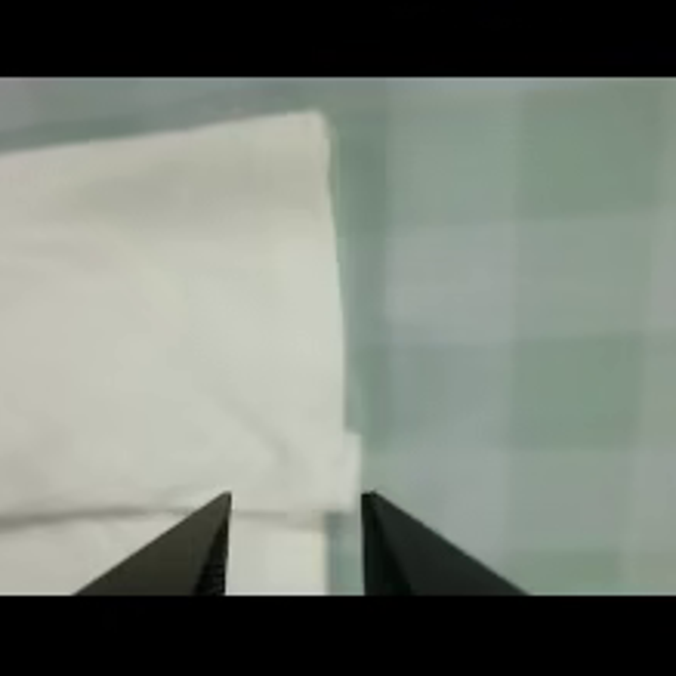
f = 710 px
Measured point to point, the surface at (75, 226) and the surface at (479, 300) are 14 cm apart.
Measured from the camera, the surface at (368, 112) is 23 cm away.
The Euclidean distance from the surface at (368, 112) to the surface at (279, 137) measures 3 cm.
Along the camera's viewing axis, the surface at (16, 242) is 25 cm out.
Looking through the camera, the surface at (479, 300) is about 24 cm away.
